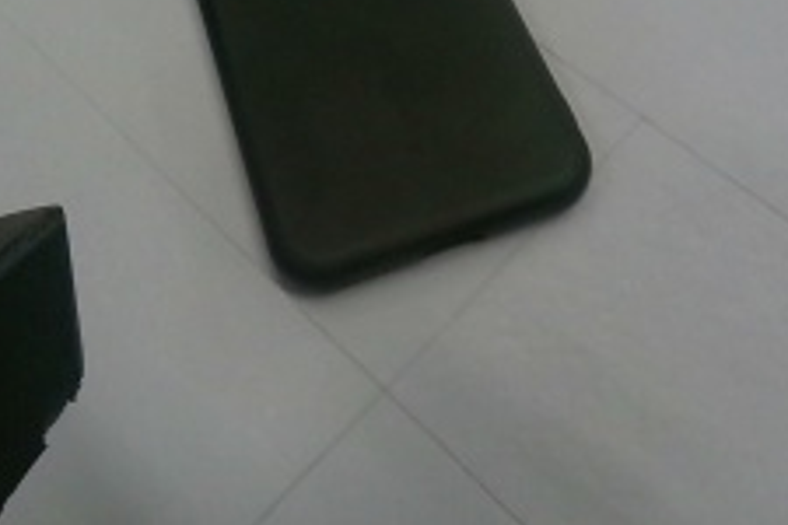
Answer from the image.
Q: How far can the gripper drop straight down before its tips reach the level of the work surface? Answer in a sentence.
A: The tips are 66 millimeters up.
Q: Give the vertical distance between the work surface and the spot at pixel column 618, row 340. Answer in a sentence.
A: Its height is 0 millimeters.
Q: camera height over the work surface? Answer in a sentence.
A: The camera is at 172 millimeters.
